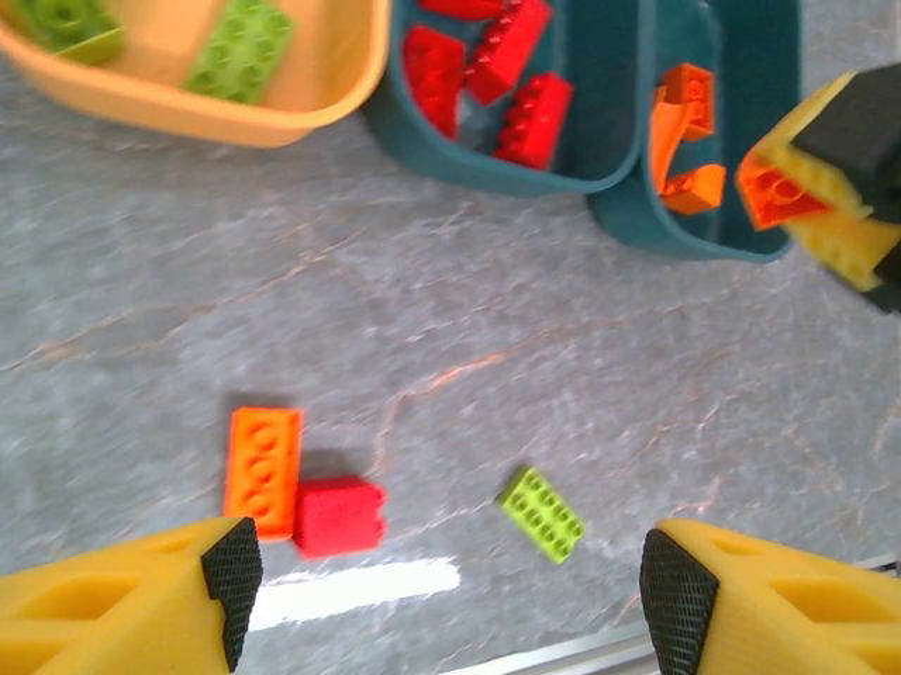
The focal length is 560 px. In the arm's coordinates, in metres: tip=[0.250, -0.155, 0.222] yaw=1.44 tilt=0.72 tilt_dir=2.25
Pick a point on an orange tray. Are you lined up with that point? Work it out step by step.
Orange tray: pixel (183, 120)
Spot straight below the gripper: (241, 430)
Error right in the image ≈ -0.029 m
Error up in the image ≈ 0.138 m
Image right, in the arm's axes = (cos(yaw), sin(yaw)) = (cos(1.44), sin(1.44)) = (0.130, 0.991)
Image up, in the arm's axes = (-sin(yaw), cos(yaw)) = (-0.991, 0.130)
Move = error right * image right + error up * image up = -0.029 * (0.130, 0.991) + 0.138 * (-0.991, 0.130) = (-0.141, -0.011) m
Target = tip + move = (0.250, -0.155) + (-0.141, -0.011) = (0.109, -0.166) m
Distance to move = sqrt((-0.141)^2 + (-0.011)^2) = 0.141 m
Lined up (within 0.02 m)? 0.141 >= 0.02, so no
